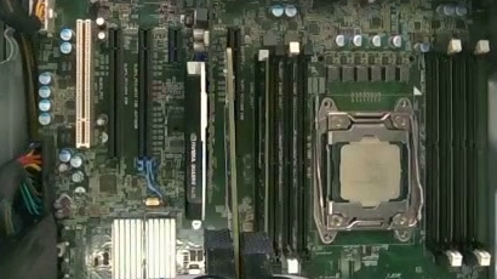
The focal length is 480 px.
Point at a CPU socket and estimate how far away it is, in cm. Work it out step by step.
Location: (366, 152)
Endpoints: (367, 113), (367, 229)
Span in the image = 229 − 113 = 116 px
True span ≈ 8.2 cm
Distance = focal length × true span / span in the image = 480 × 8.2 / 116 = 33.9 cm
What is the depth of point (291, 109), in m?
0.338
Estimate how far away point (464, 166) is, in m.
0.344
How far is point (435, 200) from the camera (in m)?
0.341
